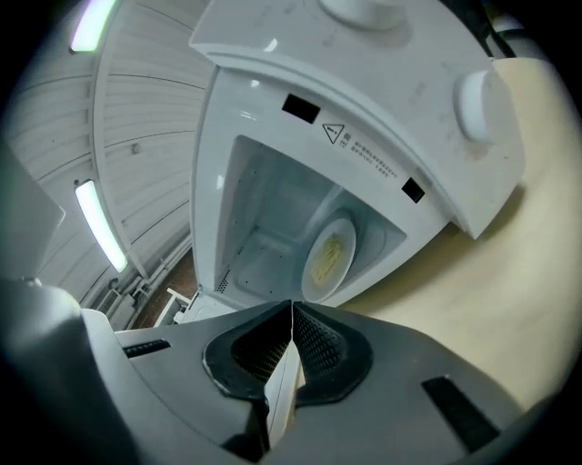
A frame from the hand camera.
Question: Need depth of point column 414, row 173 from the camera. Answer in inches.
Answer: 3.1 inches

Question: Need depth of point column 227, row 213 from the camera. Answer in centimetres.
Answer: 14.9 centimetres

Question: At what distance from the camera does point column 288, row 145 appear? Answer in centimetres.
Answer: 8.5 centimetres

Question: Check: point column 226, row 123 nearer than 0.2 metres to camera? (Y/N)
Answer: Y

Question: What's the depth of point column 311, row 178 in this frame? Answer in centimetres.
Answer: 34.2 centimetres

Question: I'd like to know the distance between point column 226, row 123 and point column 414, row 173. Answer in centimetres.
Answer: 14.4 centimetres

